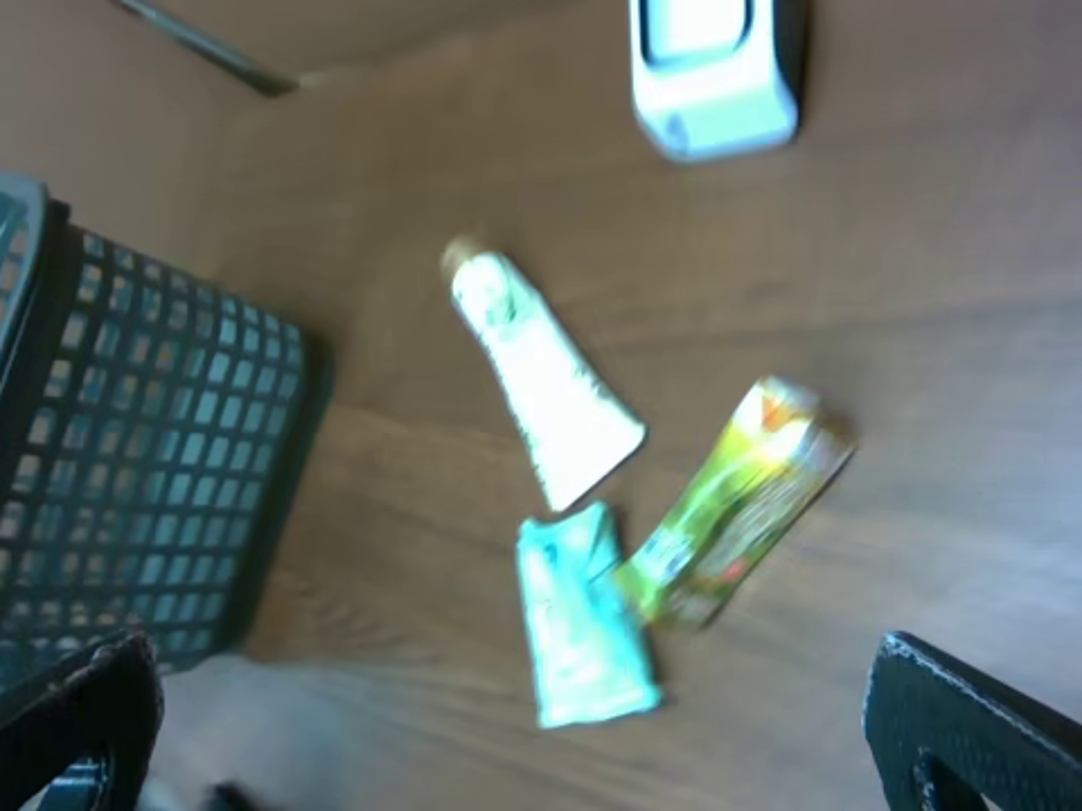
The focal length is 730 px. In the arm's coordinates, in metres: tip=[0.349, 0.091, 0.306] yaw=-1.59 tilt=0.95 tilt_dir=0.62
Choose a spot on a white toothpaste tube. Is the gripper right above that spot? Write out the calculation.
White toothpaste tube: pixel (584, 431)
Going straight down, the gripper lands at: (957, 631)
Gap right in the picture ~ -0.191 m
Gap up in the picture ~ 0.119 m
Picture right, in the arm's axes = (cos(yaw), sin(yaw)) = (cos(-1.59), sin(-1.59)) = (-0.019, -1.000)
Picture up, in the arm's axes = (-sin(yaw), cos(yaw)) = (1.000, -0.019)
Move = gap right * picture right + gap up * picture up = -0.191 * (-0.019, -1.000) + 0.119 * (1.000, -0.019) = (0.123, 0.189) m
Target = tip + move = (0.349, 0.091) + (0.123, 0.189) = (0.472, 0.280) m
Length of the move = sqrt(0.123**2 + 0.189**2) = 0.225 m
Lined up (within 0.02 m)? 0.225 >= 0.02, so no
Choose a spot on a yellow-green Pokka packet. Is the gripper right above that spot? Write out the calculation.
Yellow-green Pokka packet: pixel (783, 449)
Going straight down, the gripper lands at: (957, 631)
Gap right in the picture ~ -0.053 m
Gap up in the picture ~ 0.082 m
Picture right, in the arm's axes = (cos(yaw), sin(yaw)) = (cos(-1.59), sin(-1.59)) = (-0.019, -1.000)
Picture up, in the arm's axes = (-sin(yaw), cos(yaw)) = (1.000, -0.019)
Move = gap right * picture right + gap up * picture up = -0.053 * (-0.019, -1.000) + 0.082 * (1.000, -0.019) = (0.083, 0.051) m
Target = tip + move = (0.349, 0.091) + (0.083, 0.051) = (0.432, 0.142) m
Length of the move = sqrt(0.083**2 + 0.051**2) = 0.097 m
Lined up (within 0.02 m)? 0.097 >= 0.02, so no
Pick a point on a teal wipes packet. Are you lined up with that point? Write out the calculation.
Teal wipes packet: pixel (589, 649)
Going straight down, the gripper lands at: (957, 631)
Gap right in the picture ~ -0.186 m
Gap up in the picture ~ -0.014 m
Picture right, in the arm's axes = (cos(yaw), sin(yaw)) = (cos(-1.59), sin(-1.59)) = (-0.019, -1.000)
Picture up, in the arm's axes = (-sin(yaw), cos(yaw)) = (1.000, -0.019)
Move = gap right * picture right + gap up * picture up = -0.186 * (-0.019, -1.000) + (-0.014) * (1.000, -0.019) = (-0.010, 0.186) m
Target = tip + move = (0.349, 0.091) + (-0.010, 0.186) = (0.339, 0.277) m
Length of the move = sqrt((-0.010)**2 + 0.186**2) = 0.186 m
Lined up (within 0.02 m)? 0.186 >= 0.02, so no
